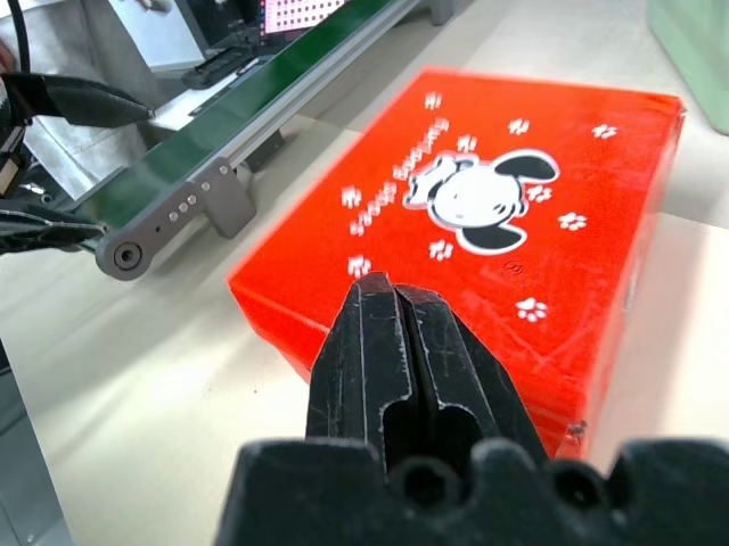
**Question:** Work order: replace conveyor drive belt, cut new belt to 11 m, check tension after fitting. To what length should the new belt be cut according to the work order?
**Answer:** 11 m

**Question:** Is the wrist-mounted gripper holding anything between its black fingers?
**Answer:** No, nothing is held between them.

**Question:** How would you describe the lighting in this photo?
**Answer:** The scene is brightly lit, with the pale tabletop looking almost washed out in places.

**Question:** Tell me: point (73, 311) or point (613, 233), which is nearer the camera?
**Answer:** point (613, 233)

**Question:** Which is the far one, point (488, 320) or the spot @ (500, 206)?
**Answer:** spot @ (500, 206)

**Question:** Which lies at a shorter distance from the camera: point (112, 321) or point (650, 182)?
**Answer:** point (650, 182)

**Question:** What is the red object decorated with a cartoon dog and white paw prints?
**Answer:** It is a red box.

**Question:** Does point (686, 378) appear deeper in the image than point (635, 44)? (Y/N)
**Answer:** N.

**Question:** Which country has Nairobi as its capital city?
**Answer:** Nairobi is the capital of Kenya.

